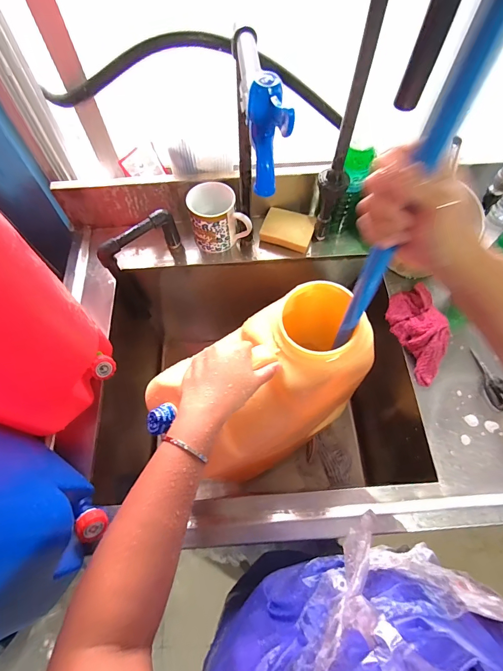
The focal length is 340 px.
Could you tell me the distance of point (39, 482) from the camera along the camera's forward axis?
364mm

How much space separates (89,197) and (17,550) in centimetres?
59.4

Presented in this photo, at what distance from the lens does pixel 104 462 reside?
629 mm

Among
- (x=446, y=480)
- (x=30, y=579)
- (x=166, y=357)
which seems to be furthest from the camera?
(x=166, y=357)

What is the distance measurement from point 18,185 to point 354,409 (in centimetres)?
88.7

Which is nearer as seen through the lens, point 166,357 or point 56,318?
point 56,318

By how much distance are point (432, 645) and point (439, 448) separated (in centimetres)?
39.0

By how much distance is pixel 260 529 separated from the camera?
1.638 ft

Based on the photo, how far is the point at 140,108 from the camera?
674mm

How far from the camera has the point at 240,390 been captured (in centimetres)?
38.9

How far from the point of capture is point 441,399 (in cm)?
55.9

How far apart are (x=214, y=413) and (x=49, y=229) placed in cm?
64.9

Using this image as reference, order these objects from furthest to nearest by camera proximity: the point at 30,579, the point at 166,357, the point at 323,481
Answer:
1. the point at 166,357
2. the point at 323,481
3. the point at 30,579

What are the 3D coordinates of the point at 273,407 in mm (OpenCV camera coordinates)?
(31, 99, 470)

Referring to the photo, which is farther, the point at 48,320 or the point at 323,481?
the point at 323,481

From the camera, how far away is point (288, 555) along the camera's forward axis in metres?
0.57

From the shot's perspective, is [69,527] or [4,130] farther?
[4,130]

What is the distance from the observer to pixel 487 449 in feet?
1.72

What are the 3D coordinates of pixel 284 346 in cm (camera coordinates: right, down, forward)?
(4.4, 1.5, 45.4)

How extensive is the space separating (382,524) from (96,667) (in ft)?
1.25

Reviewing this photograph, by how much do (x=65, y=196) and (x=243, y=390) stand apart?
55.4cm

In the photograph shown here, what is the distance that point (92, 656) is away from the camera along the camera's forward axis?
0.803ft

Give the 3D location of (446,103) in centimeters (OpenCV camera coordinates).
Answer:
(12.0, -14.3, 21.1)
